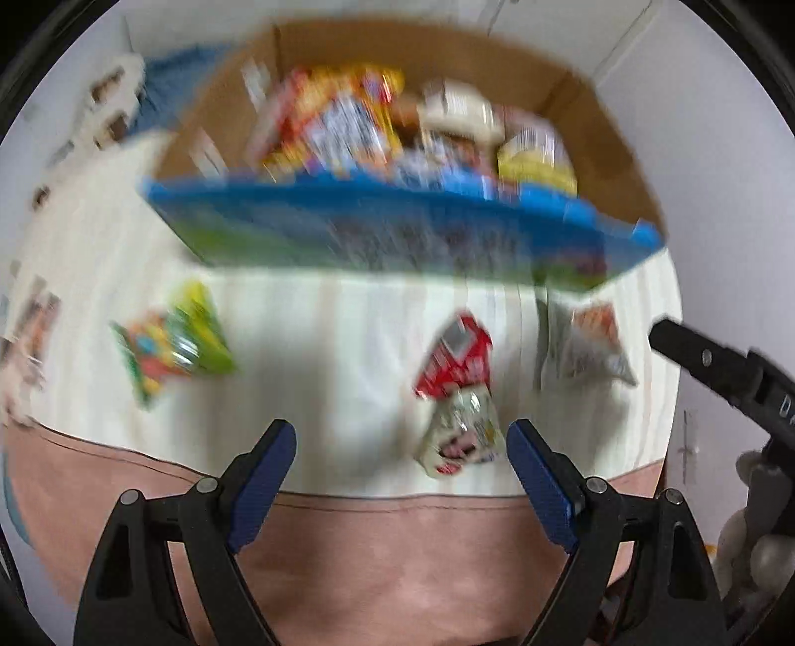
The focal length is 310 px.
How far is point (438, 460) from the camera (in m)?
0.202
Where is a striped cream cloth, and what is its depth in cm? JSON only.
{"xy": [329, 351], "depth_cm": 20.3}
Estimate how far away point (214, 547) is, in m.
0.046
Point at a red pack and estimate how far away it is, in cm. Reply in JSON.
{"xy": [456, 364], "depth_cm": 18.9}
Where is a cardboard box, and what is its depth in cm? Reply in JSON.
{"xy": [233, 218], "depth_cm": 13.2}
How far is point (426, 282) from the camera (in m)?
0.222
